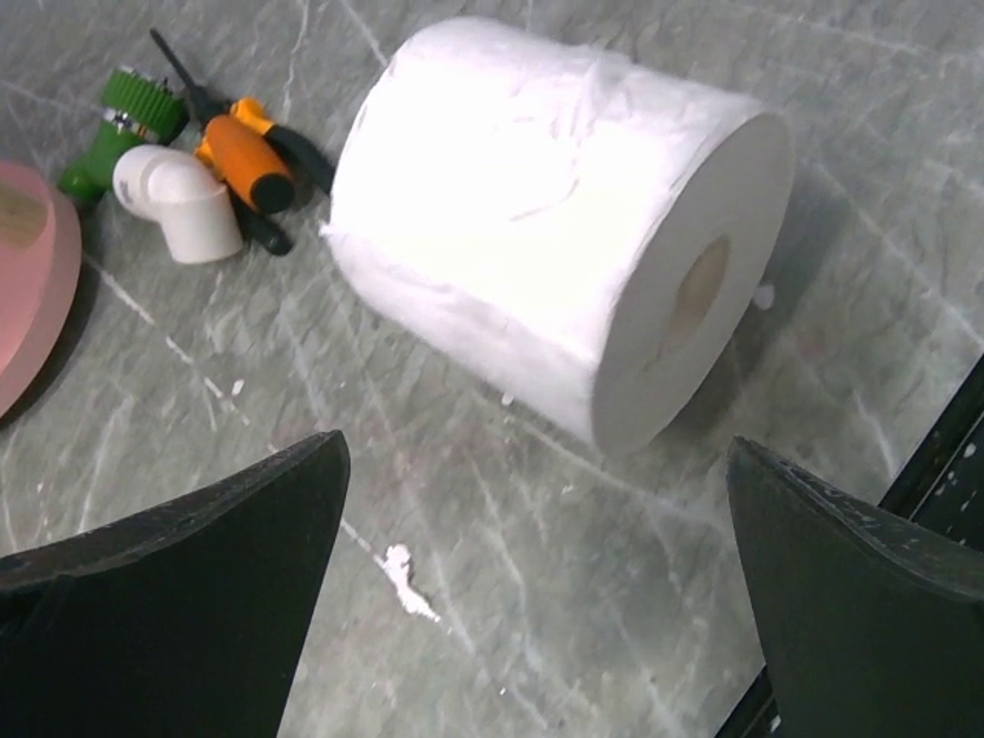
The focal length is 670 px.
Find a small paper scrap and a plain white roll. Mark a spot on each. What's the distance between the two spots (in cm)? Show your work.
Small paper scrap: pixel (394, 565), depth ≈ 26.4 cm
Plain white roll: pixel (561, 185), depth ≈ 15.9 cm
Difference across the image ≈ 13.9 cm
Depth difference = 26.4 − 15.9 = 10.5 cm
Distance = √(difference across the image² + depth difference²) = √(13.9² + 10.5²) = 17.4 cm
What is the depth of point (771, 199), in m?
0.21
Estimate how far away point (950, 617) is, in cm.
6.4
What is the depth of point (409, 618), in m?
0.26
